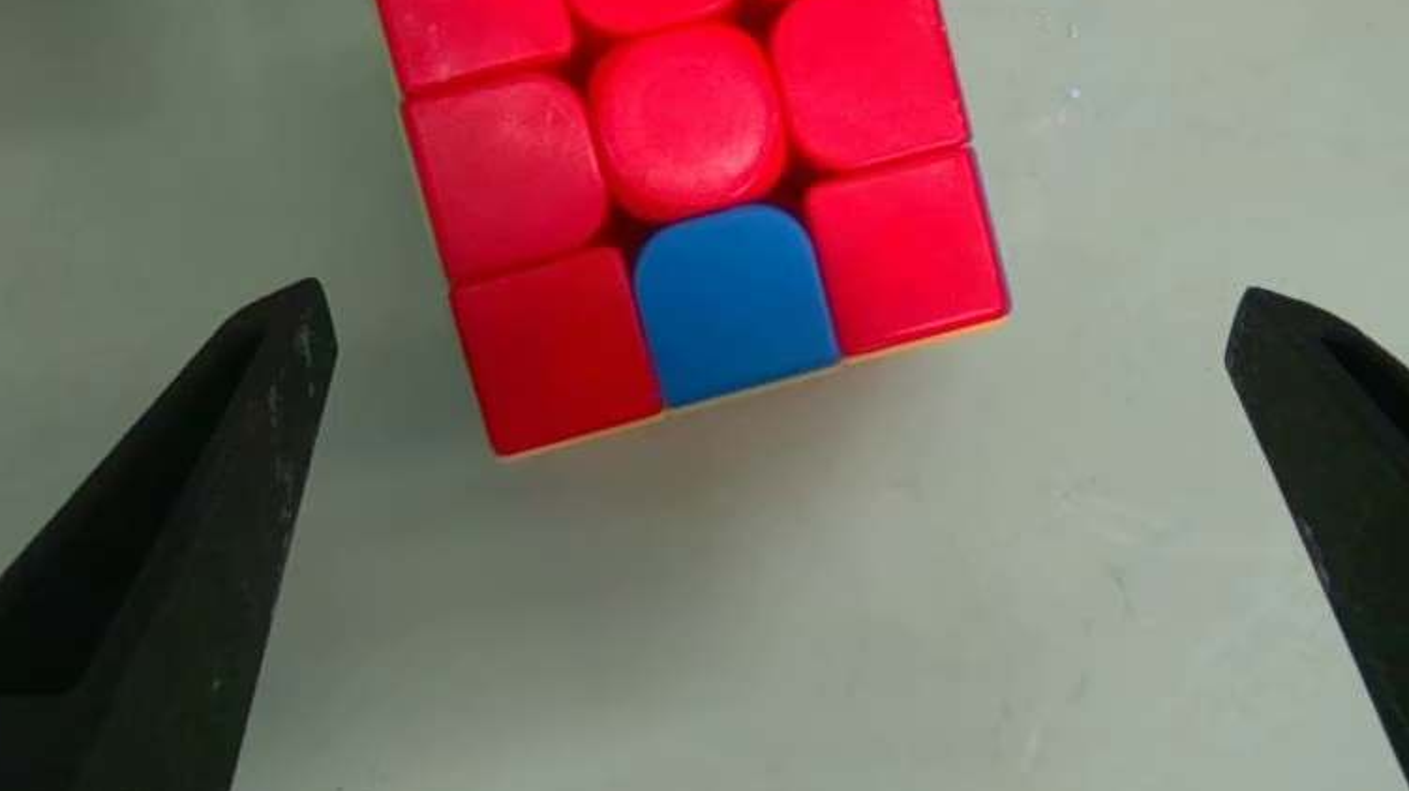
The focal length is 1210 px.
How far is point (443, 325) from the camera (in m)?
0.176
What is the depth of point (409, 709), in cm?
17.7
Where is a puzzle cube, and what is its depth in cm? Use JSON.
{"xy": [691, 119], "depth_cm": 12.0}
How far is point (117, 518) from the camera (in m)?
0.087
